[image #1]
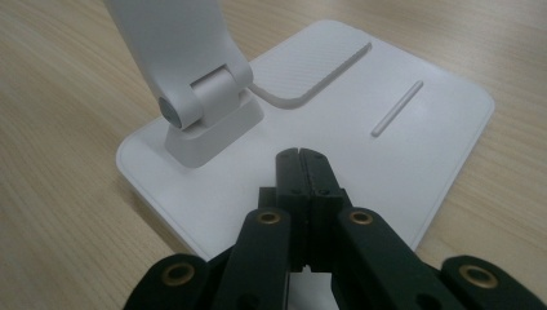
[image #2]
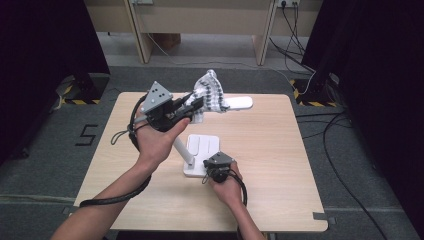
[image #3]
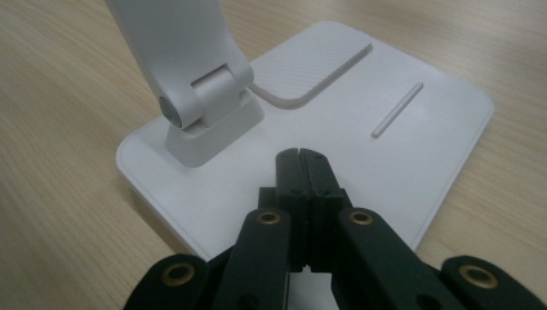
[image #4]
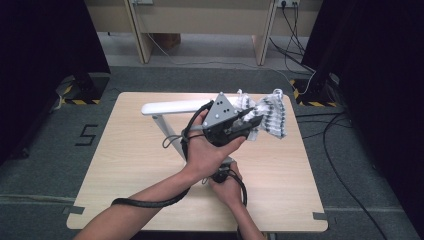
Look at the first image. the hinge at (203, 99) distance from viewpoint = 10.8 centimetres
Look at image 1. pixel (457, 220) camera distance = 12.4 centimetres
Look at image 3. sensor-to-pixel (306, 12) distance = 24.8 centimetres
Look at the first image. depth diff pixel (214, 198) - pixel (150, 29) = 2.0 centimetres
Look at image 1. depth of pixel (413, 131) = 13.6 centimetres
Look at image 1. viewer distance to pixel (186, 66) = 10.3 centimetres
